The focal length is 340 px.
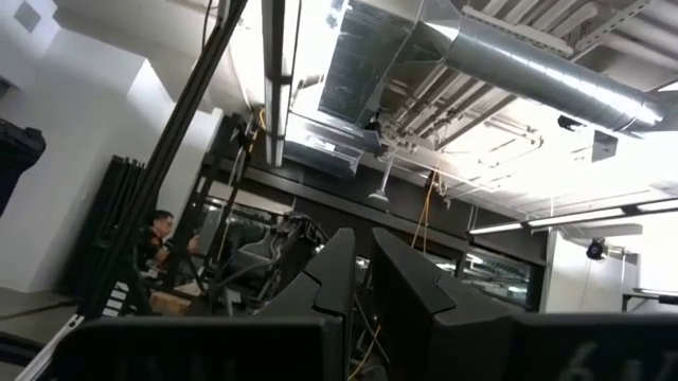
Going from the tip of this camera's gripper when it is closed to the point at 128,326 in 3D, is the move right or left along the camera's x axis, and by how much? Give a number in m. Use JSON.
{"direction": "left", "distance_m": 0.032}

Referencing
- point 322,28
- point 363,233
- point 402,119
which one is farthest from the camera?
point 363,233

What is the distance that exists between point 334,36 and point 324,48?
246 mm

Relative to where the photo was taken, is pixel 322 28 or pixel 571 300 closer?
pixel 322 28

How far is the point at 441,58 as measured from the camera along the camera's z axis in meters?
2.10

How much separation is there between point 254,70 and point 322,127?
86.4cm

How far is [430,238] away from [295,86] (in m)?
2.38

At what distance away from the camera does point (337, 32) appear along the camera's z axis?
2288 mm

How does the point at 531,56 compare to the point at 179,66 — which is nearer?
the point at 531,56

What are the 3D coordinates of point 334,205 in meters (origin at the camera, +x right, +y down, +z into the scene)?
(-0.057, 0.215, 4.171)

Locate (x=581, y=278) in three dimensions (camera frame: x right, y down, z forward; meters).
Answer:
(2.786, 1.047, 3.919)

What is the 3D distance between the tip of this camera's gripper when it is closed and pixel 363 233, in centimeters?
404.8

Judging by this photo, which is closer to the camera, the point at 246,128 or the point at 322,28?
the point at 322,28

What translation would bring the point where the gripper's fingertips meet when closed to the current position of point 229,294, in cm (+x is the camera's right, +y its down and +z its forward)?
(-14.7, 11.5, 31.9)

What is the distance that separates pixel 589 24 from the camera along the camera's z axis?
2045 mm

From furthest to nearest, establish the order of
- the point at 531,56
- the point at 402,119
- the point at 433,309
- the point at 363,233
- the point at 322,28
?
the point at 363,233 > the point at 402,119 > the point at 322,28 > the point at 531,56 > the point at 433,309

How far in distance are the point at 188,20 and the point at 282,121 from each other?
1186 millimetres

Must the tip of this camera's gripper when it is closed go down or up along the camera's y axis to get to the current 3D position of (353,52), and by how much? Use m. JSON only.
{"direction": "up", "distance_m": 0.958}

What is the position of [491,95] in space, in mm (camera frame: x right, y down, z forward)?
(1251, -760, 2818)

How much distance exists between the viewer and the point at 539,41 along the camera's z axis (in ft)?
7.03

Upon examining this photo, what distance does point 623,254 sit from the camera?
4.05m

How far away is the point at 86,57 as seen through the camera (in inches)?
137.77

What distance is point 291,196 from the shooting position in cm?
417.2

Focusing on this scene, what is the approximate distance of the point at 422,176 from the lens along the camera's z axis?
433.8 centimetres

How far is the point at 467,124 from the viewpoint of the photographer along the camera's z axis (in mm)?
3181

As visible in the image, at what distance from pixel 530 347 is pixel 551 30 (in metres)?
2.70

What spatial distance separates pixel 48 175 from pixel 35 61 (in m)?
1.16
